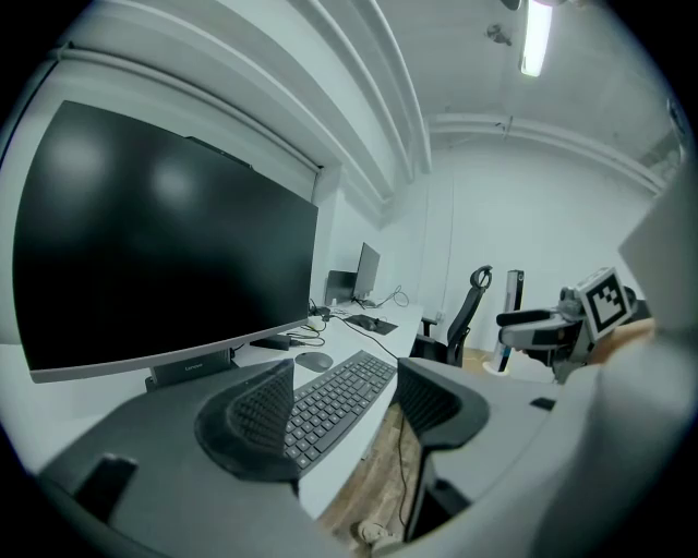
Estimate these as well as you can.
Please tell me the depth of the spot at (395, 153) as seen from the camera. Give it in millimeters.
1142

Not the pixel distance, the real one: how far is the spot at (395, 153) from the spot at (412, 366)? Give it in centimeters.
156.0

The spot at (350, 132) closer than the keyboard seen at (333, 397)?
No

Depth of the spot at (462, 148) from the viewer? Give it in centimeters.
159.4

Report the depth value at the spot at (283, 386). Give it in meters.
0.075

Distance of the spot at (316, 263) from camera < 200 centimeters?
Yes

